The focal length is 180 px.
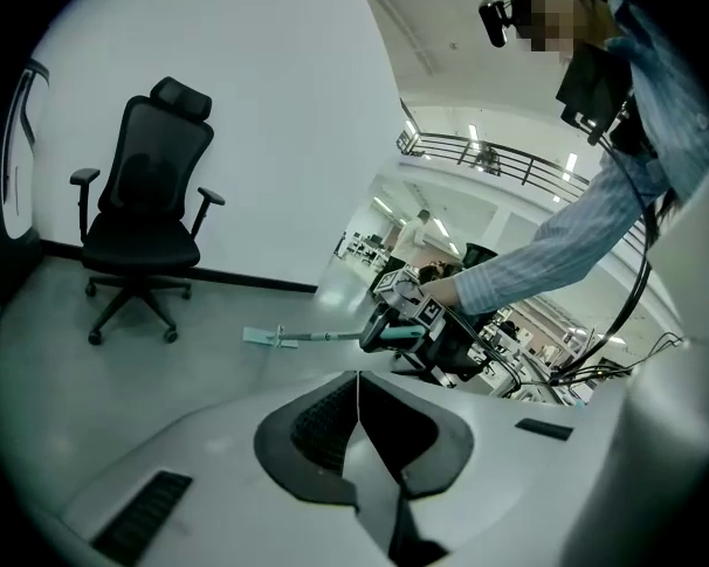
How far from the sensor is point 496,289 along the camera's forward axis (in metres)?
0.26

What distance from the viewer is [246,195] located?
1044 millimetres

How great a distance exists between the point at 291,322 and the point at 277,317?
120mm

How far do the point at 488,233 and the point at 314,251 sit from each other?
2.62 m

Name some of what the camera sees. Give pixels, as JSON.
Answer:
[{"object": "black office chair", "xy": [146, 221]}]

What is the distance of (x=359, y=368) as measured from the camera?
127.3 centimetres

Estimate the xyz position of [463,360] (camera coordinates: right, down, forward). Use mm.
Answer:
(722, 508, 998)

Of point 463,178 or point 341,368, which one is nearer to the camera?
point 341,368

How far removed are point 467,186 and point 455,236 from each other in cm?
211.6

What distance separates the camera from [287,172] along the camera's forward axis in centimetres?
112.1

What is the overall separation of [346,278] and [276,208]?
7.780 ft

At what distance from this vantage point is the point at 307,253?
65.31 inches

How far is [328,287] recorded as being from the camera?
8.316 feet

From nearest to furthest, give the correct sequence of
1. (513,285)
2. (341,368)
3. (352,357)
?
(513,285), (341,368), (352,357)

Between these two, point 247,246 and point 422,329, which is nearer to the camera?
point 422,329

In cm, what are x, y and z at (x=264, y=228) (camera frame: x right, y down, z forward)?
(-70.2, -43.5, 126.9)

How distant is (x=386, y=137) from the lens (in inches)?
54.93

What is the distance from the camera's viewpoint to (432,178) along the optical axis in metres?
3.02
